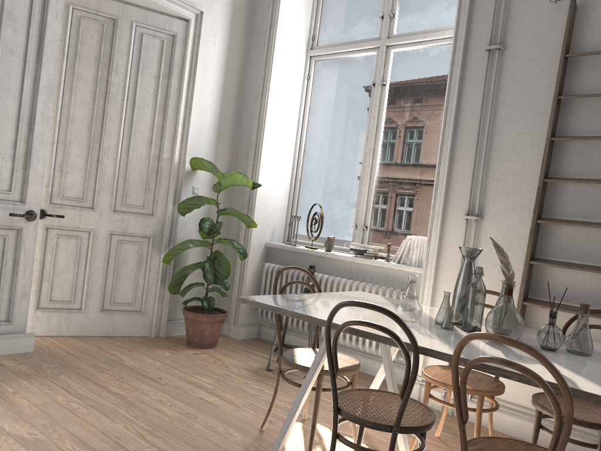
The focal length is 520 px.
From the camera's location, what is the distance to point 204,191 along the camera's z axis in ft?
16.1

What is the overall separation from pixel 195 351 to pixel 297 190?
73.7 inches

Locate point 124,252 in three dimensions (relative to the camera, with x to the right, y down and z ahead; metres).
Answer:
(-1.52, 0.19, 4.49)

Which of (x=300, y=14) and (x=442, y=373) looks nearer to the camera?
(x=442, y=373)

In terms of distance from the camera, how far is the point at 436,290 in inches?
146

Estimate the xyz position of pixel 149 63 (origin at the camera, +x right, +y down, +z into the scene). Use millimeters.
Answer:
(-1298, -1427, 4469)

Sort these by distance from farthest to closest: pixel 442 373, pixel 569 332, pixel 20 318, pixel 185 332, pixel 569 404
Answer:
pixel 185 332, pixel 20 318, pixel 569 332, pixel 442 373, pixel 569 404

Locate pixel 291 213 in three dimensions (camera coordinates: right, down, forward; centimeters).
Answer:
(-9, -17, 526)

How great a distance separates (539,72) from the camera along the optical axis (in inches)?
132

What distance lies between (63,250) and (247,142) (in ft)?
6.28

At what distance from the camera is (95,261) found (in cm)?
437

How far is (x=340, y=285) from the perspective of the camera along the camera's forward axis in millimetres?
4346

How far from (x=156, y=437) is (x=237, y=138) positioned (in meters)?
3.15

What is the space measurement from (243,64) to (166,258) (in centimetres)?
206

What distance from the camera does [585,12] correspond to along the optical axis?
10.5 feet

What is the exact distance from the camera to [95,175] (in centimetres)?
434

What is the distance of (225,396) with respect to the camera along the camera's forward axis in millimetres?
3371

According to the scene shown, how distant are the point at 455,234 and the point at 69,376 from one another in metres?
2.76

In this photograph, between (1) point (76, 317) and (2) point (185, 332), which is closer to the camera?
(1) point (76, 317)

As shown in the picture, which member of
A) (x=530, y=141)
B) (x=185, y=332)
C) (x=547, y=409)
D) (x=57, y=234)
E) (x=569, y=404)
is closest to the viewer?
(x=569, y=404)

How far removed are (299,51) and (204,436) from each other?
149 inches

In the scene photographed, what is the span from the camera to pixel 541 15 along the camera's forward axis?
337cm

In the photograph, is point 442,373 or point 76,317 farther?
point 76,317
